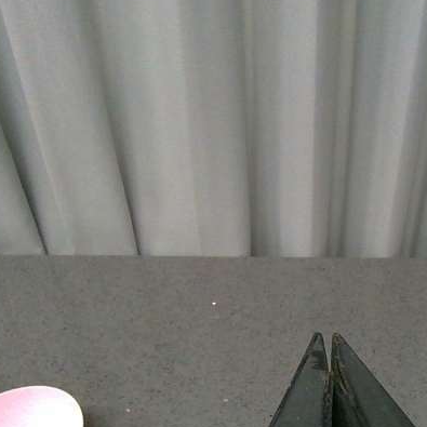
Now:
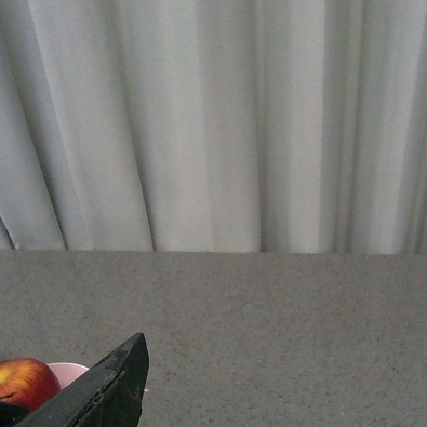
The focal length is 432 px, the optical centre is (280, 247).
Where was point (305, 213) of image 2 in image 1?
[296, 216]
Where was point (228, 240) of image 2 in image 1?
[216, 244]
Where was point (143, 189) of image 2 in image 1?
[126, 191]
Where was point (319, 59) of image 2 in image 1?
[311, 55]
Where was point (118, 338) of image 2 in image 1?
[99, 352]
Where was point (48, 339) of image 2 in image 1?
[23, 354]
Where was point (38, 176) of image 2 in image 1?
[13, 178]
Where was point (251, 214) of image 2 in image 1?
[240, 217]
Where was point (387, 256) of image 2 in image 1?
[382, 260]
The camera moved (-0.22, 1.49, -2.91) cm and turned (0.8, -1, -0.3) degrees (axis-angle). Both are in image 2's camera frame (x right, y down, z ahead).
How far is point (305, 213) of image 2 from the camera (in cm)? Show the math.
Same point in image 1: (296, 216)
Lens distortion: small
With the camera's turn undone = (296, 216) rotated by (-0.8, 1, 0.3) degrees = (304, 222)
Shift in y = 222 - 213 = 9 px, too small to triangulate
Depth ≈ 66.1 cm
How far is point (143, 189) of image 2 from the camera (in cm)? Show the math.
Same point in image 1: (126, 191)
Lens distortion: small
With the camera's turn undone = (126, 191) rotated by (-0.8, 1, 0.3) degrees = (135, 197)
Shift in x = 135 - 143 = -8 px, too small to triangulate
Depth ≈ 65.8 cm
